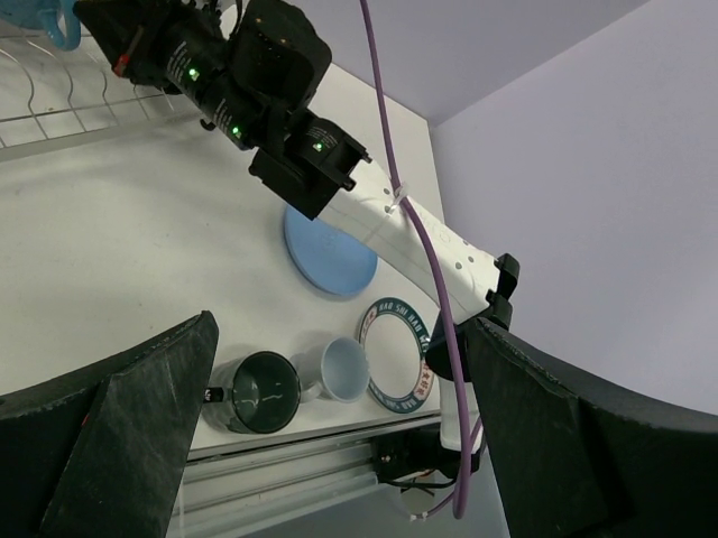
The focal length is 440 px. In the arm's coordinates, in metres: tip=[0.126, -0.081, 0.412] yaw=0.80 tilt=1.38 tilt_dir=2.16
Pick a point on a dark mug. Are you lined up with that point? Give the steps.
Dark mug: at (252, 395)
Where the gripper would land if lowered vertically: (41, 407)
Gap right in the image ~ 0.208 m
Gap up in the image ~ 0.032 m
Image right, in the arm's axes = (cos(yaw), sin(yaw)) = (cos(0.80), sin(0.80)) = (0.697, 0.717)
Image up, in the arm's axes = (-sin(yaw), cos(yaw)) = (-0.717, 0.697)
Move = gap right * image right + gap up * image up = 0.208 * (0.697, 0.717) + 0.032 * (-0.717, 0.697) = (0.122, 0.171) m
New position = tip + move = (0.126, -0.081) + (0.122, 0.171) = (0.248, 0.090) m
Distance to move = sqrt(0.122**2 + 0.171**2) = 0.210 m
Lined up (within 0.02 m)? 0.210 >= 0.02, so no
